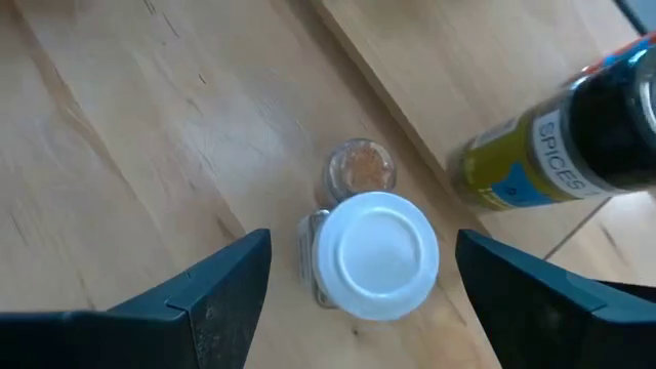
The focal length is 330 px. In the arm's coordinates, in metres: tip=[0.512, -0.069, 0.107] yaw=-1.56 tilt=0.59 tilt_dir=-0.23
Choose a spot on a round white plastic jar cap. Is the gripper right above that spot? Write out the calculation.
Round white plastic jar cap: pixel (376, 251)
Going straight down, the gripper lands at: (362, 242)
Gap right in the image: about 0.005 m
Gap up in the image: about -0.003 m
Image right, in the arm's axes = (cos(yaw), sin(yaw)) = (cos(-1.56), sin(-1.56)) = (0.011, -1.000)
Image up, in the arm's axes = (-sin(yaw), cos(yaw)) = (1.000, 0.011)
Move = gap right * image right + gap up * image up = 0.005 * (0.011, -1.000) + (-0.003) * (1.000, 0.011) = (-0.003, -0.005) m
Goal = tip + move = (0.512, -0.069) + (-0.003, -0.005) = (0.509, -0.074) m
Distance to move = sqrt((-0.003)^2 + (-0.005)^2) = 0.006 m
Lined up (within 0.02 m)? 0.006 < 0.02, so yes
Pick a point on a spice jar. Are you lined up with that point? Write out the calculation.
Spice jar: pixel (359, 172)
Going straight down, the gripper lands at: (362, 242)
Gap right in the image: about 0.010 m
Gap up in the image: about 0.037 m
Image right, in the arm's axes = (cos(yaw), sin(yaw)) = (cos(-1.56), sin(-1.56)) = (0.011, -1.000)
Image up, in the arm's axes = (-sin(yaw), cos(yaw)) = (1.000, 0.011)
Move = gap right * image right + gap up * image up = 0.010 * (0.011, -1.000) + 0.037 * (1.000, 0.011) = (0.037, -0.010) m
Goal = tip + move = (0.512, -0.069) + (0.037, -0.010) = (0.549, -0.079) m
Distance to move = sqrt(0.037^2 + (-0.010)^2) = 0.038 m
Lined up (within 0.02 m)? 0.038 >= 0.02, so no
